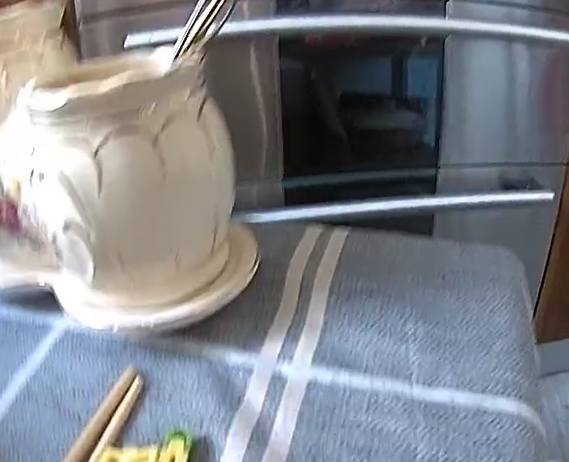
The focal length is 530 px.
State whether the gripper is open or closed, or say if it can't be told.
It can't be told, as no gripper jaws can be clearly made out.
Depth estimate for the white ceramic double holder near [79, 188], please. [centimeters] Round it. Return JSON.
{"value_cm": 19}
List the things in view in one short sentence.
There is a cream ceramic holder with metal utensils, two thin wooden sticks, a yellow-and-green item, a grey cloth and a steel appliance with a dark glass panel.
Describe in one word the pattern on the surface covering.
Striped
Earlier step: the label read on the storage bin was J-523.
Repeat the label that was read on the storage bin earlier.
J-523
